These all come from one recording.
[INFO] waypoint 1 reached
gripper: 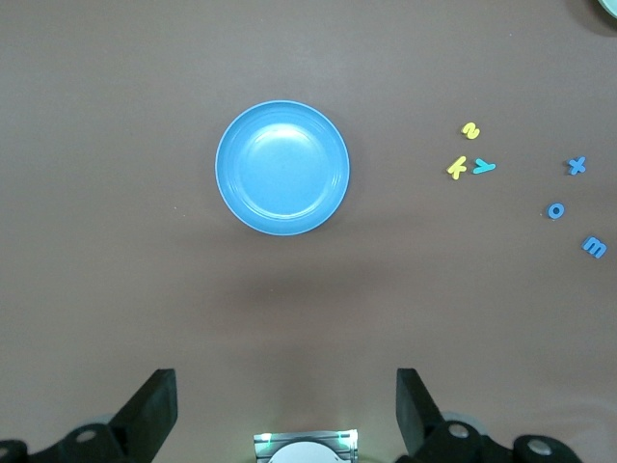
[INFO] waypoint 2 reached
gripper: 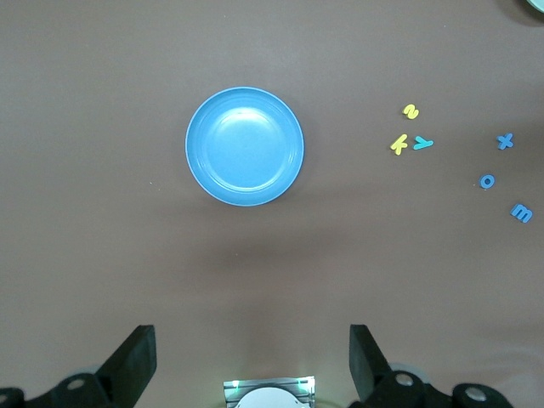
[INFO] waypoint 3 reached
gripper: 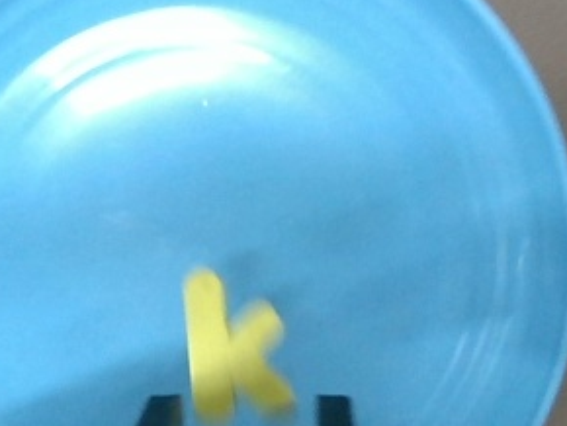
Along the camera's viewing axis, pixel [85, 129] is 20.1cm out.
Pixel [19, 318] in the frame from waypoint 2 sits 65.2cm from the camera.
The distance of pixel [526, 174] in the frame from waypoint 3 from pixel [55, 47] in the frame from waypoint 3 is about 12.7cm.
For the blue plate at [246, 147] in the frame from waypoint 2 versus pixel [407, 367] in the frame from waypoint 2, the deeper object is pixel [407, 367] in the frame from waypoint 2.
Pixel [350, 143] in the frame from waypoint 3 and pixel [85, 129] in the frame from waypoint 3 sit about 7.1cm from each other.
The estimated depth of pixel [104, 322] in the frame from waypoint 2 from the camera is 65.9cm.
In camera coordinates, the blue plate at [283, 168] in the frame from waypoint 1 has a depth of 56.9cm.
